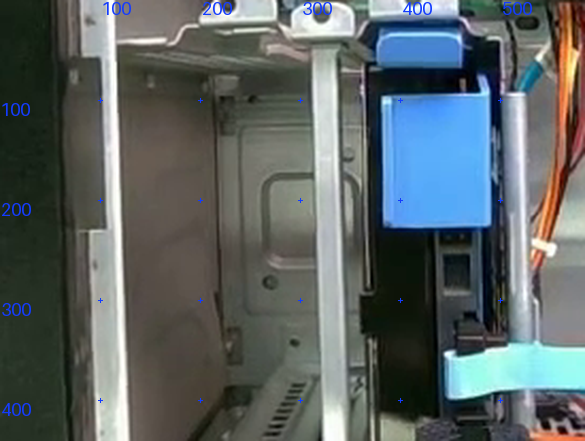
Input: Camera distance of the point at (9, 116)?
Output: 6.2 in
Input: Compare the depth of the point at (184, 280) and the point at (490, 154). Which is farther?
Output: The point at (184, 280)
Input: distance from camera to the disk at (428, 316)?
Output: 6.6 in
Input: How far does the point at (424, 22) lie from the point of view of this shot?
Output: 6.2 in
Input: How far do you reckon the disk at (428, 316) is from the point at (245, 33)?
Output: 2.7 in
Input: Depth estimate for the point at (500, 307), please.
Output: 6.8 in
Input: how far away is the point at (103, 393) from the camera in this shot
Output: 6.6 in
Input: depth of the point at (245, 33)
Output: 6.7 in
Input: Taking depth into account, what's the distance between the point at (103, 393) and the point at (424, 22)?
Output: 3.6 in
